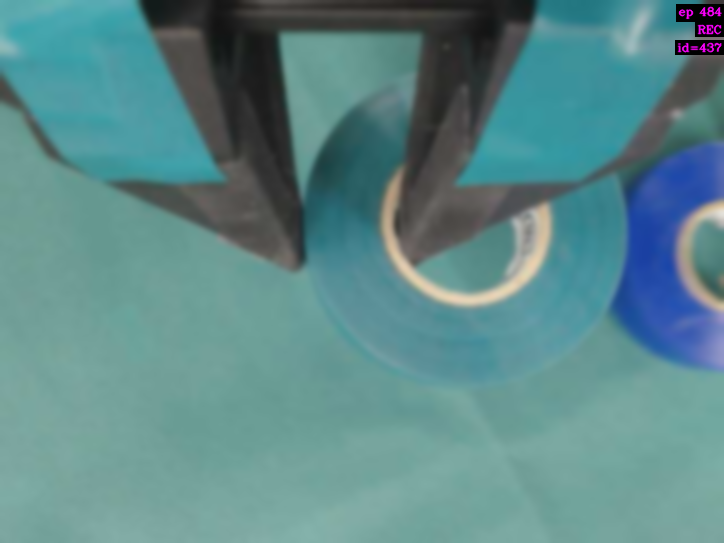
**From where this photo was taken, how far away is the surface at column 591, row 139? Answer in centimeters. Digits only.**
8.9

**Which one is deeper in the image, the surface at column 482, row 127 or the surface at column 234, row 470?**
surface at column 234, row 470

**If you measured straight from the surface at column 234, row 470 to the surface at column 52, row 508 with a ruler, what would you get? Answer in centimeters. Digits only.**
5.6

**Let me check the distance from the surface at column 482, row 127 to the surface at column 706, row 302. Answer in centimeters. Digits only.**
17.3

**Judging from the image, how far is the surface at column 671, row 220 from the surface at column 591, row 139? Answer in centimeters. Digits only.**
15.6

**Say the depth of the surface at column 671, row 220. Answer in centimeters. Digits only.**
22.9

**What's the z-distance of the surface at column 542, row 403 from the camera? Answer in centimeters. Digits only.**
23.8

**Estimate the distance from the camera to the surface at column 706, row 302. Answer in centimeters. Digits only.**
22.9

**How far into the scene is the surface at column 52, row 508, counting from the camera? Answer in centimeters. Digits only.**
21.8

